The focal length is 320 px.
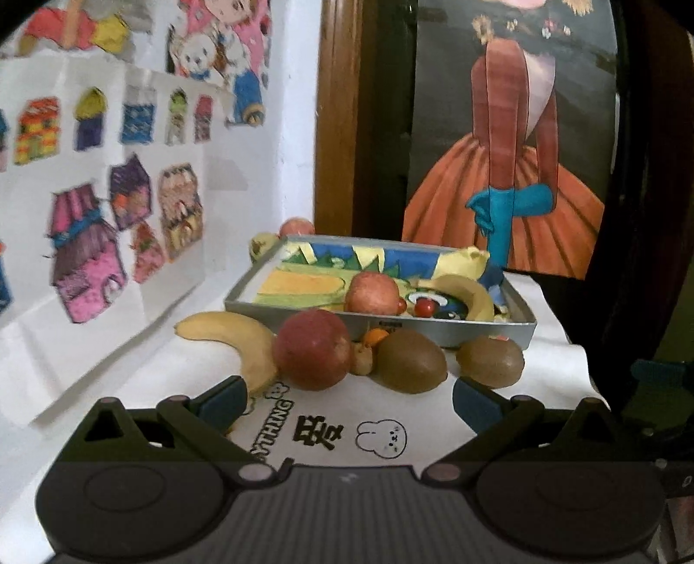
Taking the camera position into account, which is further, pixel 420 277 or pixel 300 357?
pixel 420 277

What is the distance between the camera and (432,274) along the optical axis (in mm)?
527

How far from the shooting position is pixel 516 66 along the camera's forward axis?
0.571 m

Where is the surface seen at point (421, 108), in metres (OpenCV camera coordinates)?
(0.177, -0.475, 0.676)

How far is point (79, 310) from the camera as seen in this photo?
197mm

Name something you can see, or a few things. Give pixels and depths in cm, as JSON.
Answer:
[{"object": "banana", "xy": [230, 343], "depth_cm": 31.4}, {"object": "big red apple", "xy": [313, 349], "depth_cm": 24.6}]

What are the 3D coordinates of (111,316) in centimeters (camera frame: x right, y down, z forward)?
(-21.6, 1.3, 23.3)

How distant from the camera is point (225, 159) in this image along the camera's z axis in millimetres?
395

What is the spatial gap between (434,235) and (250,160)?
1.747 ft

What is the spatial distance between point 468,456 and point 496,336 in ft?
0.941

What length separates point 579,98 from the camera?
56.7cm

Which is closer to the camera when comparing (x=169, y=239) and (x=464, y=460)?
(x=464, y=460)

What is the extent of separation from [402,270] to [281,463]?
0.391 m

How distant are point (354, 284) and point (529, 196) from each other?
668mm

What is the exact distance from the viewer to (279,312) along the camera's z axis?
33.4cm

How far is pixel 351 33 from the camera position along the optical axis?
0.446 metres

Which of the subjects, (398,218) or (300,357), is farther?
(398,218)

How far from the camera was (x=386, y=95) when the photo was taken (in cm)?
67.3
